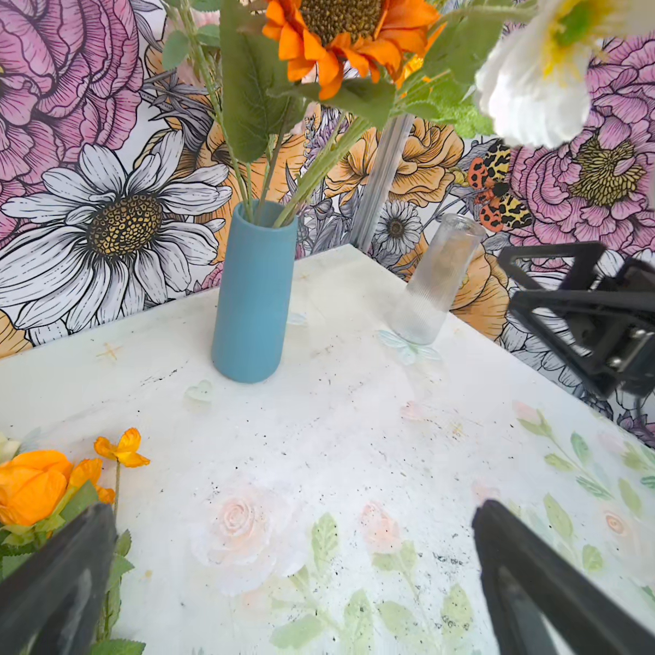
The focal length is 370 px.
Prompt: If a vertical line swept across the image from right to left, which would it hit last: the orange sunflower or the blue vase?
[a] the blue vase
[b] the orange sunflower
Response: a

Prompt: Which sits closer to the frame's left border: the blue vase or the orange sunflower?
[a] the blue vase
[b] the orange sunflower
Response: a

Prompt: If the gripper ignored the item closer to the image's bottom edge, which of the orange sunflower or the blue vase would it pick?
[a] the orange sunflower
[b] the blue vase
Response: a

